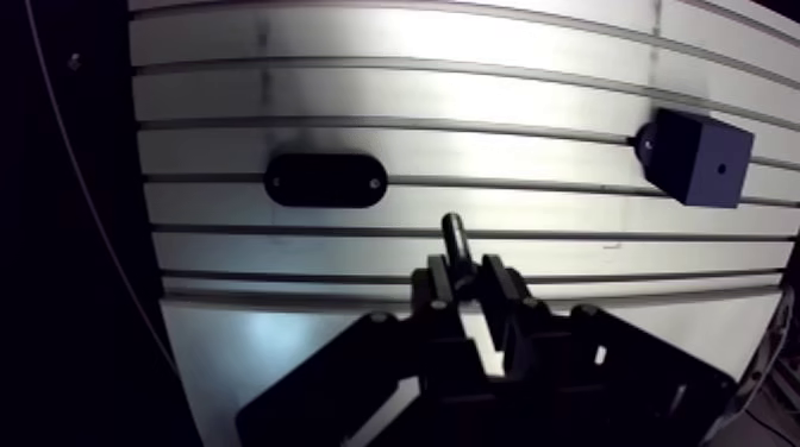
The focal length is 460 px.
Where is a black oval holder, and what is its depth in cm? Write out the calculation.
Location: (325, 180)
Edge pixels: (262, 177), (387, 179)
Span in pixels = √((387 - 262)² + (179 - 177)²) = 125 px
Physical span ≈ 10.5 cm
Distance = focal length · physical span / span in pixels = 460 · 10.5 / 125 = 38.6 cm
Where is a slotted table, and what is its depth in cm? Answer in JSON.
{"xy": [476, 85], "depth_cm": 35.7}
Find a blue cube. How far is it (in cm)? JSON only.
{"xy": [699, 158], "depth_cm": 31.5}
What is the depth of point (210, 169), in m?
0.38
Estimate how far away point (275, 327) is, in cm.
43.4
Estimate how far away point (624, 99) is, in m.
0.36
